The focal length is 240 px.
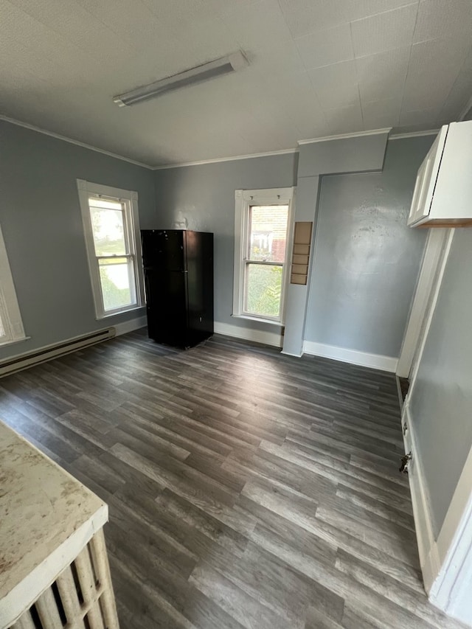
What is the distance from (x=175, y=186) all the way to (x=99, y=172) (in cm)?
106

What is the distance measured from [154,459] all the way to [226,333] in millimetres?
2434

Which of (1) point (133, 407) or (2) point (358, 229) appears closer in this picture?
(1) point (133, 407)

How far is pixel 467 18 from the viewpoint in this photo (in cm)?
118

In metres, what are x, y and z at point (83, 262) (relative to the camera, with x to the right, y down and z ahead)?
(-2.01, -0.68, 3.23)

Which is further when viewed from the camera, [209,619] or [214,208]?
[214,208]

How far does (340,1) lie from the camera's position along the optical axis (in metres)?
1.14

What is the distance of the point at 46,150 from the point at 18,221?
87cm

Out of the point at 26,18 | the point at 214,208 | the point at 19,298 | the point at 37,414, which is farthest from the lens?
the point at 214,208

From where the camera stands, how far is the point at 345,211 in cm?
282

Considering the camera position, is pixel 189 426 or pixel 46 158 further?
pixel 46 158

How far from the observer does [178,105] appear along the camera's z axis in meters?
2.05

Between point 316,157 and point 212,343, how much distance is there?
268cm

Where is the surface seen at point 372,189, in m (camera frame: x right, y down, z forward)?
(1.49, -1.35, 2.66)

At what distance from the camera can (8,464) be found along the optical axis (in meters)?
0.70

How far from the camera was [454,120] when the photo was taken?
2104 mm

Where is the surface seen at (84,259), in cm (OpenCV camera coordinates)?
(-200, -73, 323)

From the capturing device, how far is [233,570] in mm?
1165

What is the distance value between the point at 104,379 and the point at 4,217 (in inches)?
75.8

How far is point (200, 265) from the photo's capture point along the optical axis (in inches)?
135

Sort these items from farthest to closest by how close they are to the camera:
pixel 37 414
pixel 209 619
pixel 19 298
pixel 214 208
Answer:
1. pixel 214 208
2. pixel 19 298
3. pixel 37 414
4. pixel 209 619

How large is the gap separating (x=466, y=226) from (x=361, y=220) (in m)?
1.39

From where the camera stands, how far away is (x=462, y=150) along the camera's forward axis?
46.2 inches
